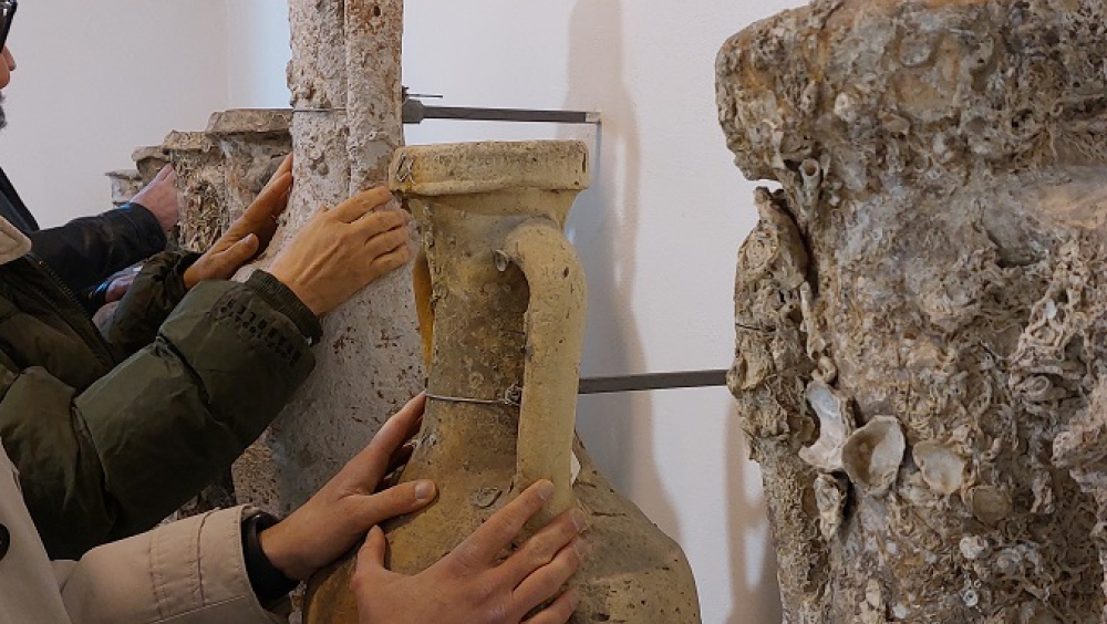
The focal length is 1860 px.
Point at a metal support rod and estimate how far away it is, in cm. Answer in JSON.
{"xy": [494, 114], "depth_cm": 233.2}
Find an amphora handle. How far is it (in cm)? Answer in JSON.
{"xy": [549, 355], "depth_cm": 167.2}
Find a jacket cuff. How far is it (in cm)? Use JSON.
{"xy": [287, 304], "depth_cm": 203.3}
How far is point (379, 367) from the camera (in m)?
2.049
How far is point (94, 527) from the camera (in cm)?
197.4
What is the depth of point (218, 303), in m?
2.030
